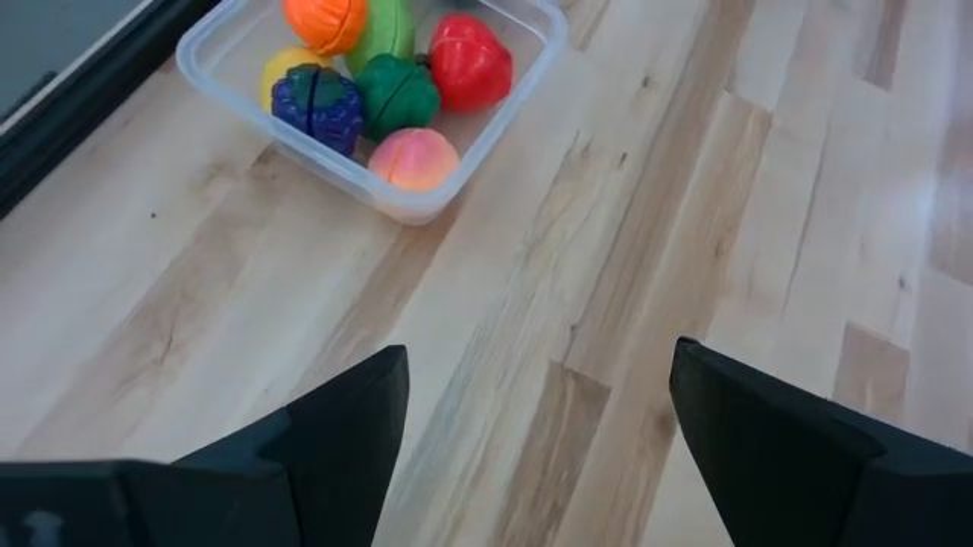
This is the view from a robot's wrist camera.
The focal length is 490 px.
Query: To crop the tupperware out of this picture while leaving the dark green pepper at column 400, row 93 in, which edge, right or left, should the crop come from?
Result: Left
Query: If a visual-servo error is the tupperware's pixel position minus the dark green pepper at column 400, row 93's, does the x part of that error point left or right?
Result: Left
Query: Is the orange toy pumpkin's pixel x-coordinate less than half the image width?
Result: Yes
